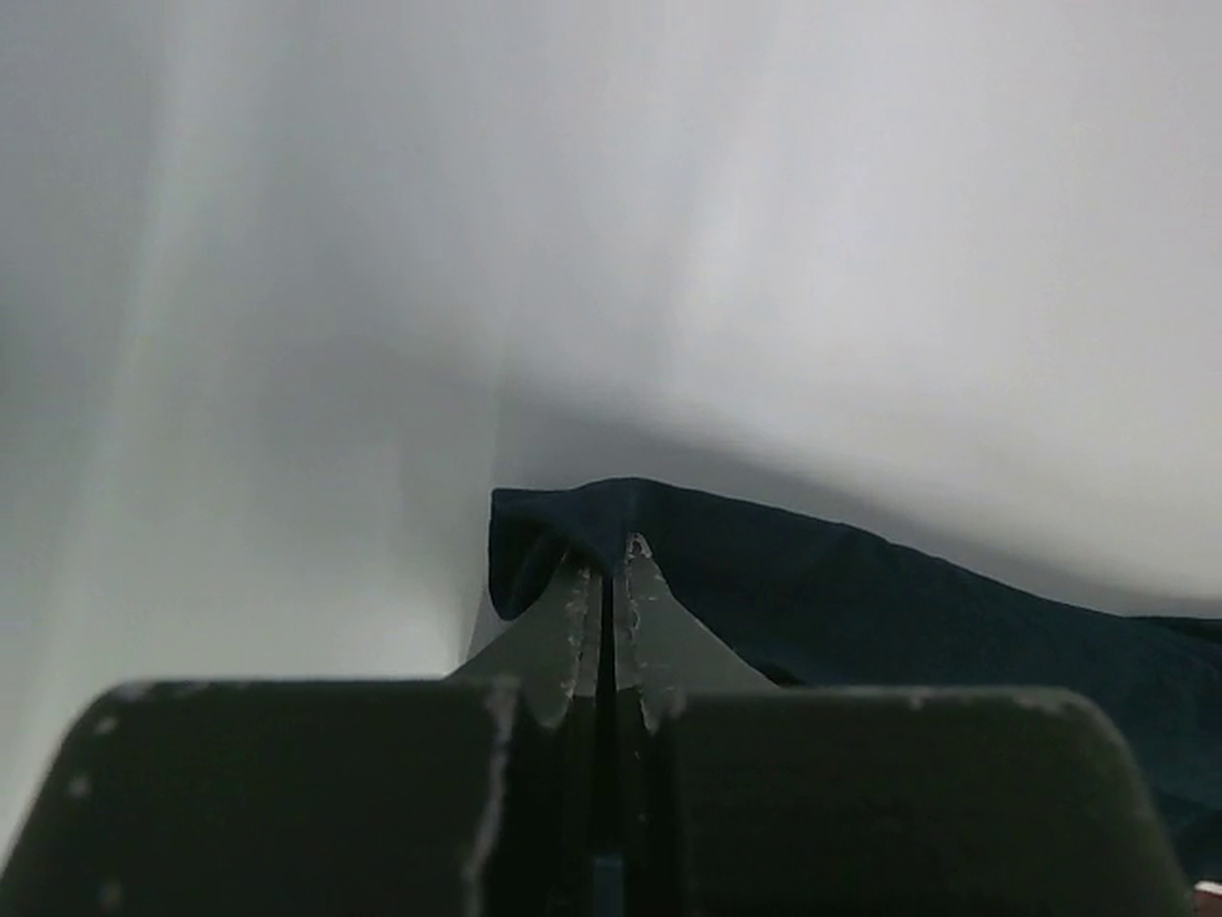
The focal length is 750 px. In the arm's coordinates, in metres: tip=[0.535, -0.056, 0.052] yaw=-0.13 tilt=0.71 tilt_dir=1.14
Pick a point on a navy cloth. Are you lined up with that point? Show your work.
Navy cloth: at (816, 600)
Spot straight below the gripper: (587, 522)
Offset right in the picture ≈ 0.060 m
Offset up in the picture ≈ -0.027 m
Picture right, in the arm's axes = (cos(yaw), sin(yaw)) = (cos(-0.13), sin(-0.13)) = (0.992, -0.130)
Picture up, in the arm's axes = (-sin(yaw), cos(yaw)) = (0.130, 0.992)
Move = offset right · picture right + offset up · picture up = 0.060 · (0.992, -0.130) + (-0.027) · (0.130, 0.992) = (0.056, -0.035) m
Goal = tip + move = (0.535, -0.056) + (0.056, -0.035) = (0.591, -0.091) m
Length of the move = √(0.056² + (-0.035)²) = 0.066 m
Lined up (within 0.02 m)? 0.066 ≥ 0.02, so no
